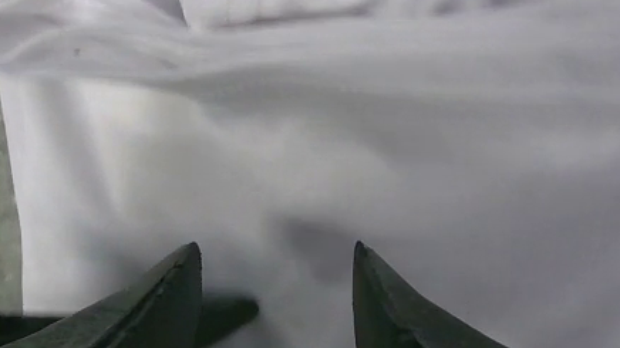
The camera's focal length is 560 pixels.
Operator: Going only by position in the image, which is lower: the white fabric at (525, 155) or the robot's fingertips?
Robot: the robot's fingertips
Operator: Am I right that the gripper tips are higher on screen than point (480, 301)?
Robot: yes
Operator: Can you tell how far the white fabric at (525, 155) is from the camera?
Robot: 158 millimeters
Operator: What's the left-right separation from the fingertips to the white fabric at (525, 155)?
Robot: right by 70 millimeters
